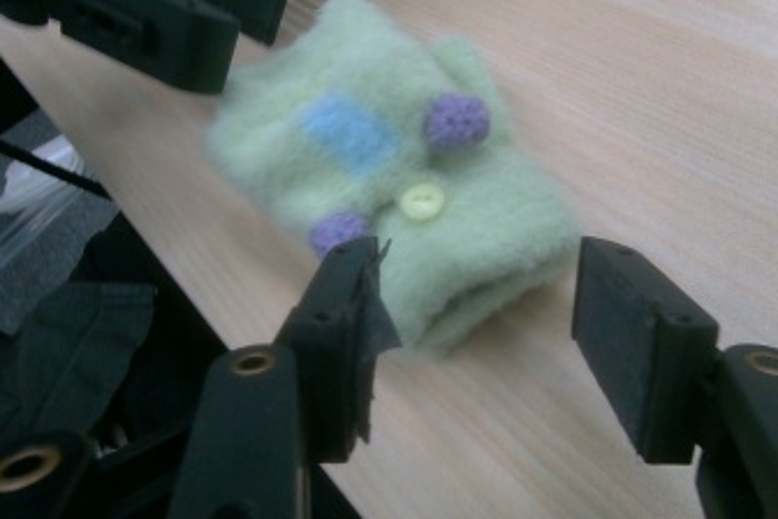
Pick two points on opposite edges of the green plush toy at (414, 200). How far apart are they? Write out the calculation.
Physical size ≈ 9.8 cm
Endpoints: (295, 41), (495, 308)
Size in the image = √((495 − 295)² + (308 − 41)²) = 334 px
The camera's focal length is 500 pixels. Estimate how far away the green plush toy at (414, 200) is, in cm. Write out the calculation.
Depth = focal length × physical size ÷ size in the image = 500 × 9.8 ÷ 334 = 14.7 cm
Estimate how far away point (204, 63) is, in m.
0.132
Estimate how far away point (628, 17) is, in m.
0.185
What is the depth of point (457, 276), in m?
0.121
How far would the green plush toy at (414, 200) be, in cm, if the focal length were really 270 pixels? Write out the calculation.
Depth = focal length × physical size ÷ size in the image = 270 × 9.8 ÷ 334 = 7.9 cm
